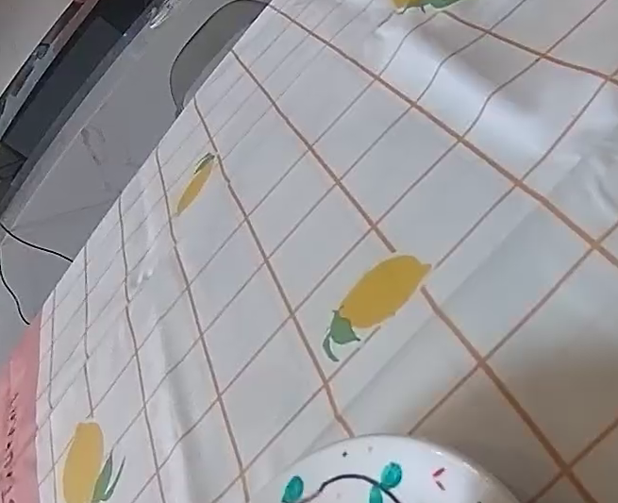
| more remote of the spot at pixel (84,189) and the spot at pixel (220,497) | The spot at pixel (84,189) |
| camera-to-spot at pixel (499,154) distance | 253 mm |
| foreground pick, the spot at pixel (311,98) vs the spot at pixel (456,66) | The spot at pixel (456,66) |
